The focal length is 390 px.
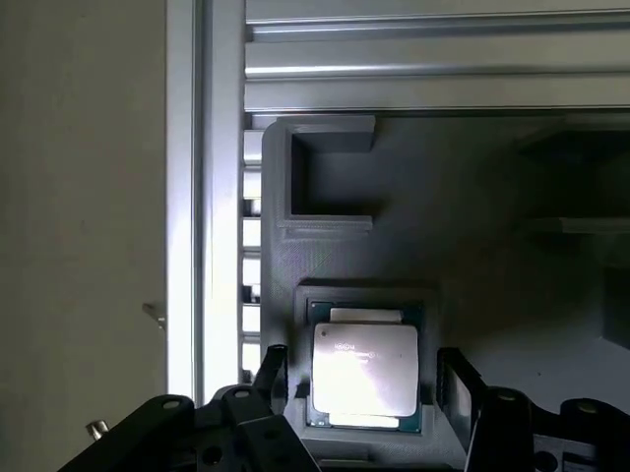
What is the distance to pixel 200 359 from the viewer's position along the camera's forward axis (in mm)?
181

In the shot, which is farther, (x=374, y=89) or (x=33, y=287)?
(x=33, y=287)

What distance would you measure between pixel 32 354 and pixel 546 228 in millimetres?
1361

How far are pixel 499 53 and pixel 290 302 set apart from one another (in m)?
0.138

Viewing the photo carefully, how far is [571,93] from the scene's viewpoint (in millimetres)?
160

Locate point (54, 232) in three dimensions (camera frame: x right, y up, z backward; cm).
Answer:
(-73.9, 2.2, -109.1)

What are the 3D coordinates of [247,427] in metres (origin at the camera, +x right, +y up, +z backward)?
(-0.015, -0.041, -0.085)

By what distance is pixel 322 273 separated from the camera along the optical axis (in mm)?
166

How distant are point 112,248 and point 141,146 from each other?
29.5 centimetres

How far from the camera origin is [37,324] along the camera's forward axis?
1102 mm

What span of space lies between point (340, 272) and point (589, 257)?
101 millimetres

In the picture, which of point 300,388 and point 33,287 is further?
point 33,287

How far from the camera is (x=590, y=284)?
0.156m

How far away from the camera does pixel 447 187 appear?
0.160 meters

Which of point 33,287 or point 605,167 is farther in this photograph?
point 33,287

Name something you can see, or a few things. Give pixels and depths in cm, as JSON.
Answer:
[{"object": "cpu", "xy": [364, 367], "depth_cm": 15.1}]

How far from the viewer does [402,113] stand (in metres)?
0.167

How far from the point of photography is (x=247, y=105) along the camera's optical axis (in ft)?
0.569
